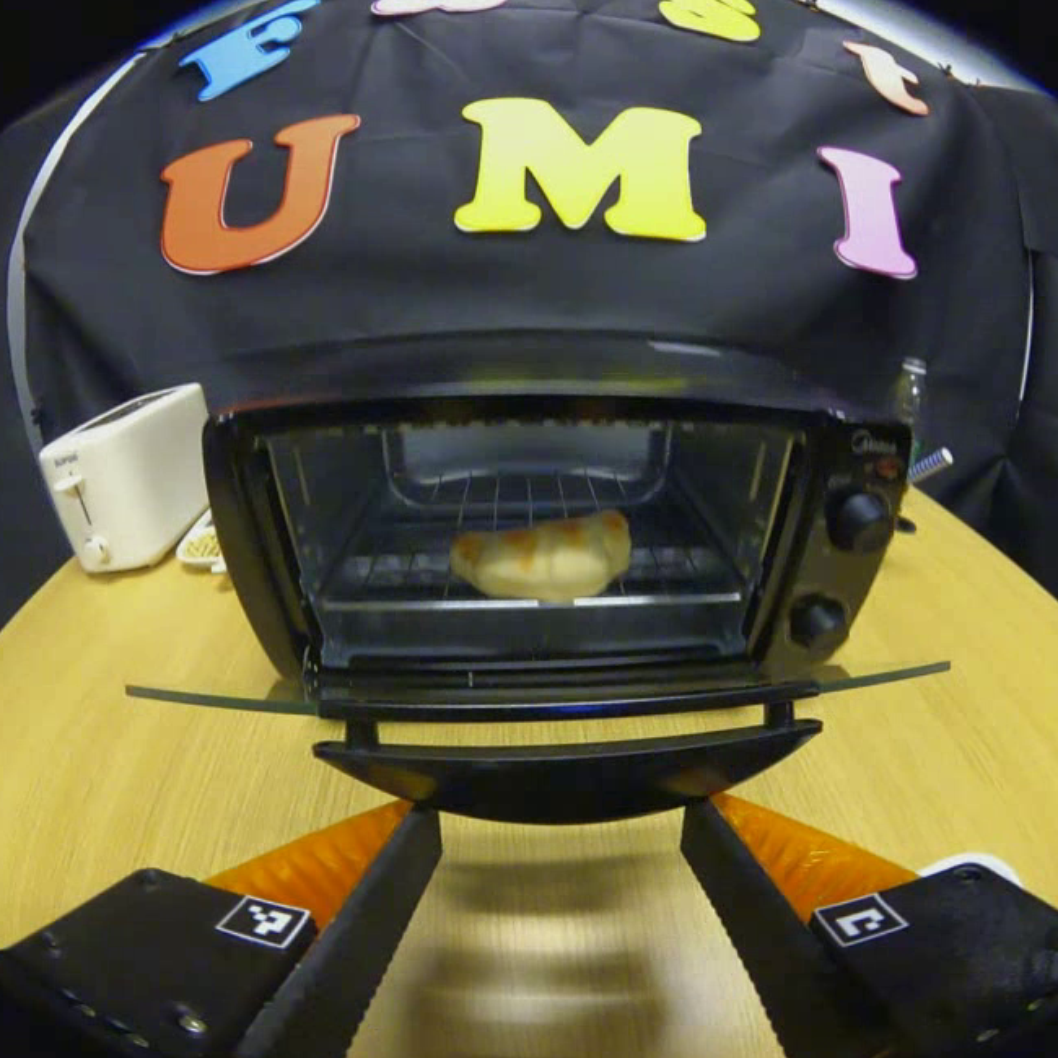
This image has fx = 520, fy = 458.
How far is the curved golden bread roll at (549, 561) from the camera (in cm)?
25.4
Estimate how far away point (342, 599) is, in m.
0.24
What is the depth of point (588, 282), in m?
0.54
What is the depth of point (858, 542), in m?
0.21
